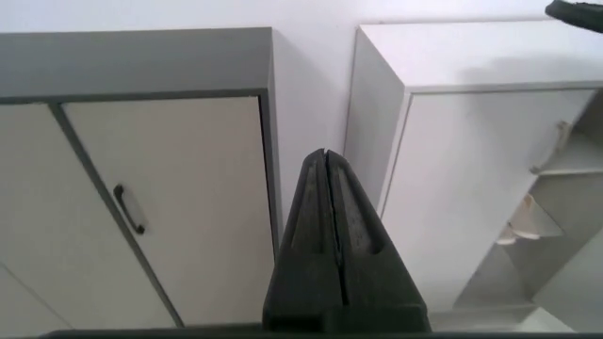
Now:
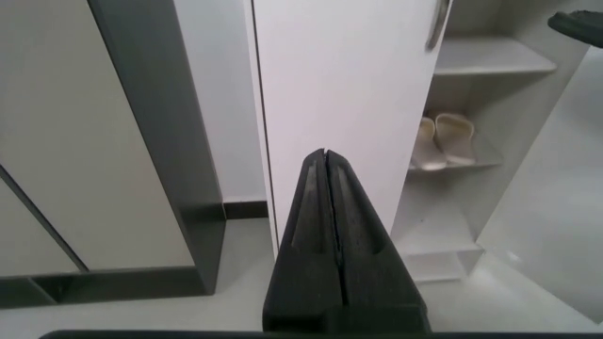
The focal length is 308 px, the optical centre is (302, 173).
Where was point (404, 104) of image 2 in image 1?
[501, 209]
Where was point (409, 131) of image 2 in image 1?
[499, 227]
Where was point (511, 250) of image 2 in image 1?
[568, 314]
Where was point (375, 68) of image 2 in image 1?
[485, 186]
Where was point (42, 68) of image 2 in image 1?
[206, 188]
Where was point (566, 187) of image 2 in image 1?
out of view
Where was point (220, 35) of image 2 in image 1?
[311, 116]
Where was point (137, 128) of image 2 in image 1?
[269, 227]
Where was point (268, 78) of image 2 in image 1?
[394, 194]
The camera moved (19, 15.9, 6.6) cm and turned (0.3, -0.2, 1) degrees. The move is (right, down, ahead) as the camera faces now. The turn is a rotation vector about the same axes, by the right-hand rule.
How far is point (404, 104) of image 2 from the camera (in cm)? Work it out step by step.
Match in image 1: (501, 209)
Lens distortion: small
Corrected for the turn = (501, 209) rotated by (-0.3, 0.2, -1) degrees = (503, 207)
Shift in y = 207 − 104 = 103 px
Pixels from centre = 207 − 173 = 34 px
Depth = (focal length × move down − pixels from centre × move ahead) ÷ shift = (308 × 15.9 − 34 × 6.6) ÷ 103 = (4897.2 − 224.4) ÷ 103 = 4672.8 ÷ 103 = 45.4 cm
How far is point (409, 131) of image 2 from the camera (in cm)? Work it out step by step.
Match in image 1: (499, 227)
Lens distortion: small
Corrected for the turn = (499, 227) rotated by (-0.3, 0.2, -1) degrees = (502, 225)
Shift in y = 225 − 131 = 94 px
Pixels from centre = 225 − 173 = 52 px
Depth = (focal length × move down − pixels from centre × move ahead) ÷ shift = (308 × 15.9 − 52 × 6.6) ÷ 94 = (4897.2 − 343.2) ÷ 94 = 4554 ÷ 94 = 48.4 cm
